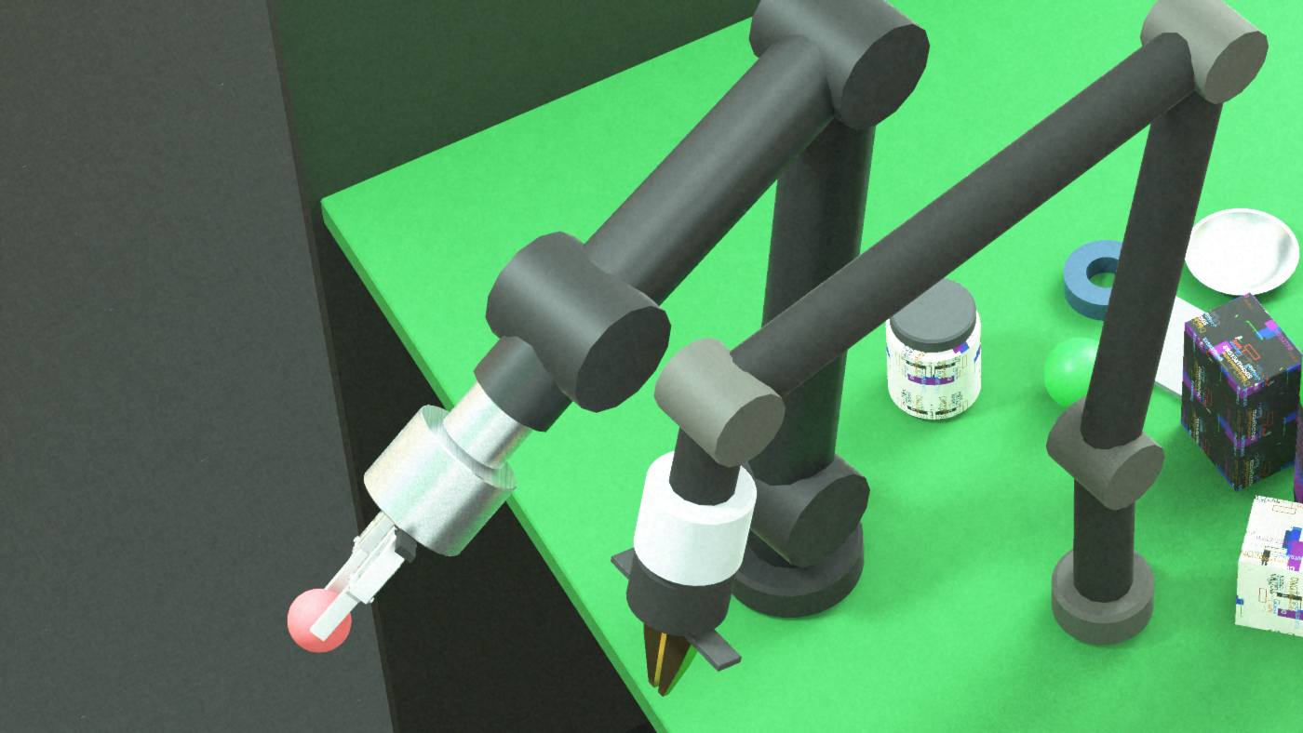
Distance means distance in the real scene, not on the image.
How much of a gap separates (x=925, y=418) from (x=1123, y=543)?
0.851 feet

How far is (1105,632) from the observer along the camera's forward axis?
3607mm

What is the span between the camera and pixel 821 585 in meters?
3.63

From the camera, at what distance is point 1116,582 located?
3.59 m

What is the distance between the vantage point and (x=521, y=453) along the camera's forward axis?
3.77 metres

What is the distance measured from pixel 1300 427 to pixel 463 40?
76.9 cm

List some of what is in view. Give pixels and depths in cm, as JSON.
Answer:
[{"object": "jar", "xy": [935, 353], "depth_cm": 370.8}, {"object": "bowl", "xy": [1242, 251], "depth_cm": 385.5}]

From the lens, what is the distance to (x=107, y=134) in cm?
523.7

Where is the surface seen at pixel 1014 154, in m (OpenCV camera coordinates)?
(0.237, -0.138, 3.189)

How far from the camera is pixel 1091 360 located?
146.77 inches

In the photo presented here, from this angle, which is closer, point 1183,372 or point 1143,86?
point 1143,86

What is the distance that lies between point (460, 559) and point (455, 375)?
1.893ft

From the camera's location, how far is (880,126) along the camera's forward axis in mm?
3967

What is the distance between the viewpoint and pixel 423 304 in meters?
3.88

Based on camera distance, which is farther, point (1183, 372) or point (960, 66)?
point (960, 66)

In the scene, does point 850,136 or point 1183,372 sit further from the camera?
point 1183,372

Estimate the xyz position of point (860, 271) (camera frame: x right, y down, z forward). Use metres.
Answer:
(0.135, -0.062, 3.153)

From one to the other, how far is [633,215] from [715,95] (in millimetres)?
791
